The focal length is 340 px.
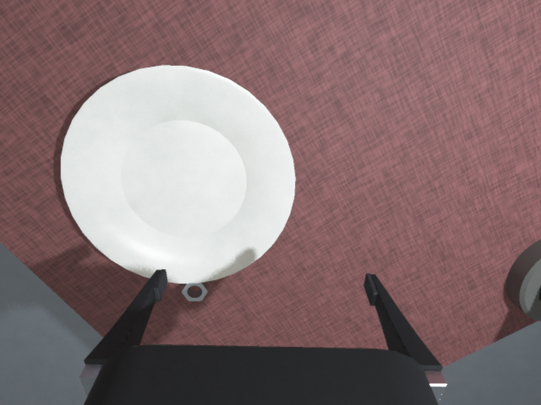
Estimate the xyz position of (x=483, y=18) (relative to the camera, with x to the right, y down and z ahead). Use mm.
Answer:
(151, -130, 240)

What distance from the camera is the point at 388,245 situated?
0.302 metres

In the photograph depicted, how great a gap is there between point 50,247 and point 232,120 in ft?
0.596

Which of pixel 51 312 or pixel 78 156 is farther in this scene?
pixel 51 312

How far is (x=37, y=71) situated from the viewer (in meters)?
0.226

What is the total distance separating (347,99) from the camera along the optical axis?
9.89 inches

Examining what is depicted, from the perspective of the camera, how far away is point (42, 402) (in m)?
1.211

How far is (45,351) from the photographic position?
1.130m

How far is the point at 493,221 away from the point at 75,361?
52.27 inches

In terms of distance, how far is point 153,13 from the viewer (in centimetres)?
22.0

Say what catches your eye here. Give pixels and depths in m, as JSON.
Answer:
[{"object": "nut", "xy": [193, 294], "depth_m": 0.296}, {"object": "plate", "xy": [177, 174], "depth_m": 0.256}]

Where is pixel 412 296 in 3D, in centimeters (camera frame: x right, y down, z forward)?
(13.7, 9.1, 32.6)

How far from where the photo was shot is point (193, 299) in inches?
11.47

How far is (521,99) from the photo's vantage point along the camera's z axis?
0.865 ft

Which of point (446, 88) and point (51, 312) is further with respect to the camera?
point (51, 312)

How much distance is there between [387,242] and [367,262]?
0.085ft

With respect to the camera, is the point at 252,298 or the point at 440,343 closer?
the point at 252,298

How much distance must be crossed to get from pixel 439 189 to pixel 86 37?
288mm
